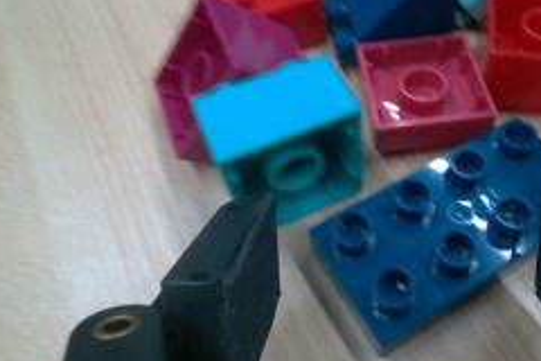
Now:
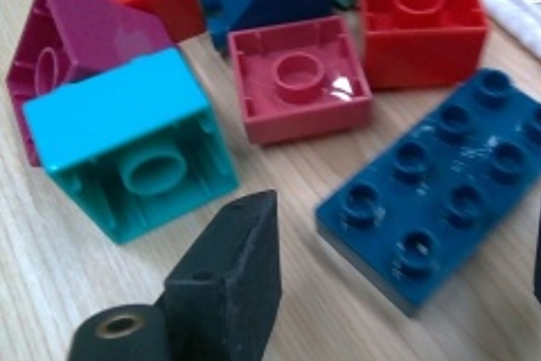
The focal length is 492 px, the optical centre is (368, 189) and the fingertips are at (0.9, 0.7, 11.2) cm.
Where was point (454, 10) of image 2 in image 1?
out of view
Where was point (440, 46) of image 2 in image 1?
out of view
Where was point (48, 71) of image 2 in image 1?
[197, 73]
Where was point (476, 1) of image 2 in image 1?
out of view
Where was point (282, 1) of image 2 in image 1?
[410, 17]
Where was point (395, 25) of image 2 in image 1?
[520, 48]
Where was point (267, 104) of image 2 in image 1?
[391, 114]
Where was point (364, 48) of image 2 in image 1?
[486, 67]
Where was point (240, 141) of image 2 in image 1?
[367, 147]
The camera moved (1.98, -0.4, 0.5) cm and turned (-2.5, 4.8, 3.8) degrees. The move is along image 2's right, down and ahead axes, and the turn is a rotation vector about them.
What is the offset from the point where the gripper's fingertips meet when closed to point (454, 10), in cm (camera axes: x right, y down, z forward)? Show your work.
In image 1: out of view, so can't triangulate
Depth by eye ≈ 13.4 cm
Right of the camera = (x − centre x) × depth / focal length = (454 − 368) × 13.4 / 492 = 2.3 cm
Down from the camera = (y − centre y) × depth / focal length = (10 − 189) × 13.4 / 492 = -4.9 cm
From the fingertips = (right, down, depth) − fingertips = (2.3, -4.9, 13.4) − (0.9, 0.7, 11.2) = (1.4, -5.6, 2.2) cm
Between the fingers? no
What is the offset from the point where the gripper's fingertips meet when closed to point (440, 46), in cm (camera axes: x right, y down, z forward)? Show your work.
In image 1: out of view, so can't triangulate
Depth by eye ≈ 12.6 cm
Right of the camera = (x − centre x) × depth / focal length = (440 − 368) × 12.6 / 492 = 1.8 cm
Down from the camera = (y − centre y) × depth / focal length = (46 − 189) × 12.6 / 492 = -3.7 cm
From the fingertips = (right, down, depth) − fingertips = (1.8, -3.7, 12.6) − (0.9, 0.7, 11.2) = (0.9, -4.4, 1.4) cm
Between the fingers? no
